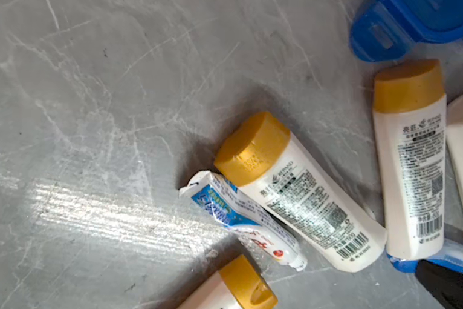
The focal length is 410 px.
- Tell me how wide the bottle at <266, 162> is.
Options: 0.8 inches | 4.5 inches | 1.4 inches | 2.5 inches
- 1.4 inches
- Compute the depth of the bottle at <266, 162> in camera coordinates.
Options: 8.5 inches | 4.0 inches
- 8.5 inches
